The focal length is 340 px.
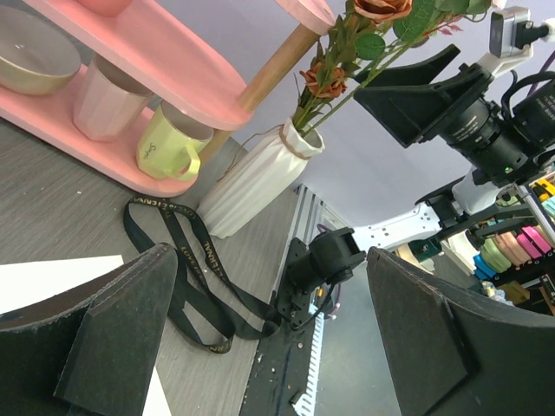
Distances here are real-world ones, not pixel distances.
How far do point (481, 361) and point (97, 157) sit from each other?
51.8 cm

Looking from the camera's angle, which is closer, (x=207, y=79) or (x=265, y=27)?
(x=207, y=79)

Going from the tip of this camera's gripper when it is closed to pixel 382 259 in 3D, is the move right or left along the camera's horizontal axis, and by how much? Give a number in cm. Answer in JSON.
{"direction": "right", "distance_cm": 4.2}

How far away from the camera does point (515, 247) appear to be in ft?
13.160

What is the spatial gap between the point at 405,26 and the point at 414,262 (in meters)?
0.792

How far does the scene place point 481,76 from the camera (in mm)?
319

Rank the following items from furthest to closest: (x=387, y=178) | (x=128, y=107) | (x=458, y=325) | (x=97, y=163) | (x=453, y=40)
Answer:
(x=387, y=178), (x=453, y=40), (x=97, y=163), (x=128, y=107), (x=458, y=325)

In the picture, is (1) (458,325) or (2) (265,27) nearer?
(1) (458,325)

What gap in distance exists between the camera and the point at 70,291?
92 millimetres

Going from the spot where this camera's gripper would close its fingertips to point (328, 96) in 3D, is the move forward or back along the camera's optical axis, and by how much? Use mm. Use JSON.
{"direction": "forward", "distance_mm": 262}

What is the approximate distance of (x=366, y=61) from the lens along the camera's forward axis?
0.411 meters

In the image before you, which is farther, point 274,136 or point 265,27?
point 265,27

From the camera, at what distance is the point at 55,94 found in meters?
0.482

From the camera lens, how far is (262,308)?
1.837 feet

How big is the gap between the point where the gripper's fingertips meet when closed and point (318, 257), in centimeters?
44.5

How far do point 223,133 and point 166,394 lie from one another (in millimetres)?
353

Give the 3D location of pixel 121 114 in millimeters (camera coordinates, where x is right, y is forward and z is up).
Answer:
(-209, 451, 127)

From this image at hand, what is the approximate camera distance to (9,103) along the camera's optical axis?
0.432m

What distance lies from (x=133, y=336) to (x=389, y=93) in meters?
0.335

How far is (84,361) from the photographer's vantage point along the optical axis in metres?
0.077

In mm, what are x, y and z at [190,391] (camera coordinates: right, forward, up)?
(-108, 415, -223)

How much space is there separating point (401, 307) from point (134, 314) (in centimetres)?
8.4

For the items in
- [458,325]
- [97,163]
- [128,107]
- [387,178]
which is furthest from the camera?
[387,178]

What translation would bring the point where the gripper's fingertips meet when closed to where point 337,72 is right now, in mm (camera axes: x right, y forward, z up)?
(73, 248, 179)

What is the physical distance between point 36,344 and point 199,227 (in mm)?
506

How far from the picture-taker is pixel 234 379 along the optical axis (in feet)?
1.525

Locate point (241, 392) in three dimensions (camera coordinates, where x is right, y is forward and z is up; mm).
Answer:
(-50, 461, -249)
